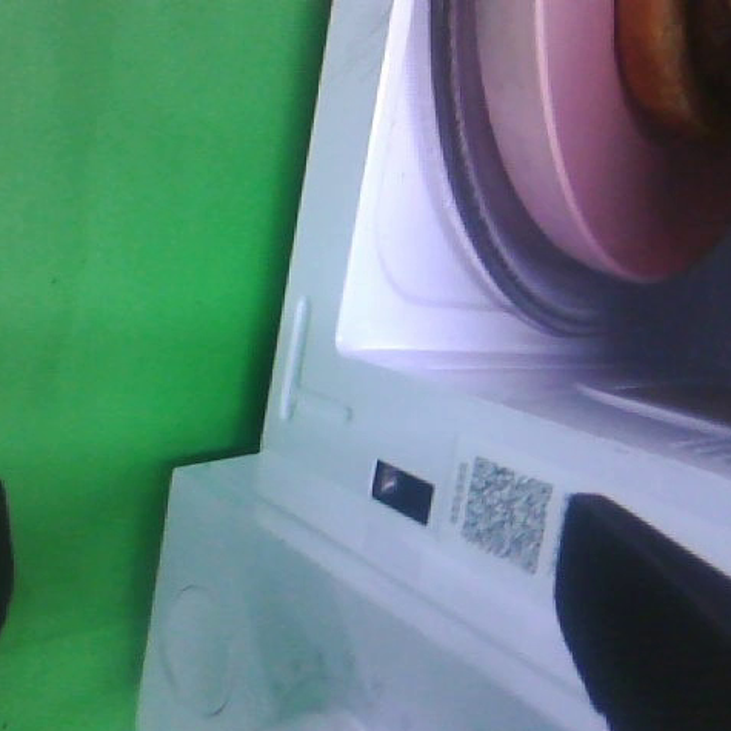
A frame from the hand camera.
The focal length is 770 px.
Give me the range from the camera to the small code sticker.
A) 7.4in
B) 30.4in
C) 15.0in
A) 7.4in

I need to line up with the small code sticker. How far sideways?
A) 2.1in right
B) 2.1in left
A) 2.1in right

